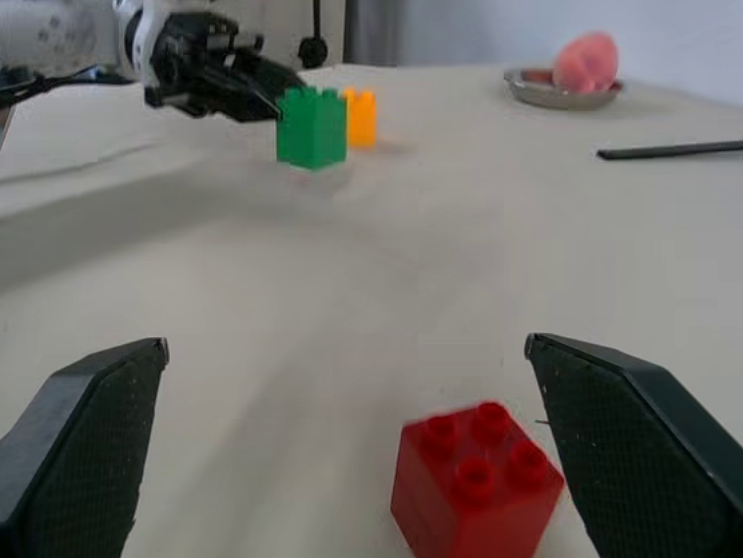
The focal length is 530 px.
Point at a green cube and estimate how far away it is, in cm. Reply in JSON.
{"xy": [313, 123], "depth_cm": 35.9}
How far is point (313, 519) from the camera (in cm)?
16.3
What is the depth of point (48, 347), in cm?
23.5
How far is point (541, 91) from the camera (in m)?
0.594
